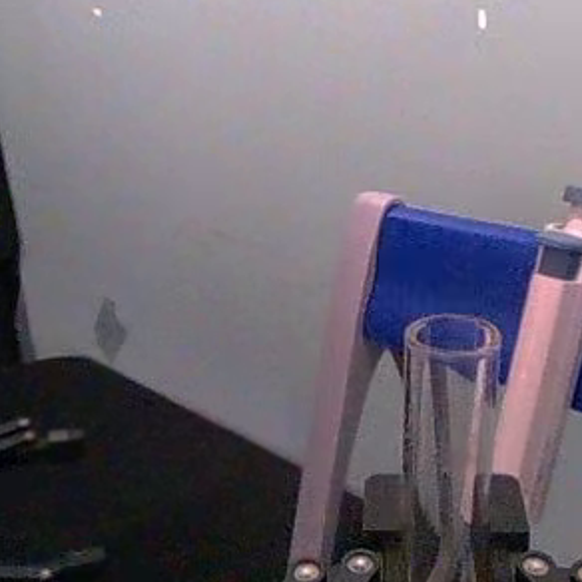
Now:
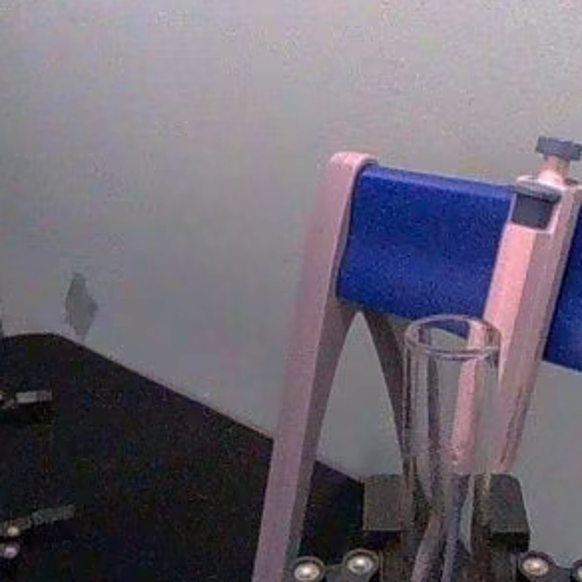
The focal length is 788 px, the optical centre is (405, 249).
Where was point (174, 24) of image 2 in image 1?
[202, 56]
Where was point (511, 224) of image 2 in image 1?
[538, 274]
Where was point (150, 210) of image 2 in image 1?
[179, 237]
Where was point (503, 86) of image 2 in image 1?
[529, 122]
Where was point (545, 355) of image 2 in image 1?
[573, 404]
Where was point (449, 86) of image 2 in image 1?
[475, 121]
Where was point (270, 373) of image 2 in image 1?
[297, 401]
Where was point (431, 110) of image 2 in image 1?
[457, 144]
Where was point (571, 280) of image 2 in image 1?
out of view
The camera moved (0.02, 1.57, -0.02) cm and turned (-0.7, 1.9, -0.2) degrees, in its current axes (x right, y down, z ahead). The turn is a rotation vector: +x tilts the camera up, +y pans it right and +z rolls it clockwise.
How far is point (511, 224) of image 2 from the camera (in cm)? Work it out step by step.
Same point in image 1: (538, 274)
Lens distortion: small
Without the rotation = (538, 274) rotated by (0.7, -1.9, 0.2) degrees = (511, 265)
Disparity in y = 265 - 224 = 41 px
Pixels from centre = 265 - 249 = 16 px
Depth = (focal length * move down - pixels from centre * move ahead) / disparity = (788 * 1.57 - 16 * (-0.02)) / 41 = (1237.16 - (-0.32)) / 41 = 1237.48 / 41 = 30.2 cm
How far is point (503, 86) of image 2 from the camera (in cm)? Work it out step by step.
Same point in image 1: (529, 122)
Lens distortion: small
Without the rotation = (529, 122) rotated by (0.7, -1.9, 0.2) degrees = (503, 113)
Disparity in y = 113 - 86 = 27 px
Pixels from centre = 113 - 249 = -136 px
Depth = (focal length * move down - pixels from centre * move ahead) / disparity = (788 * 1.57 - (-136) * (-0.02)) / 27 = (1237.16 - 2.72) / 27 = 1234.44 / 27 = 45.7 cm
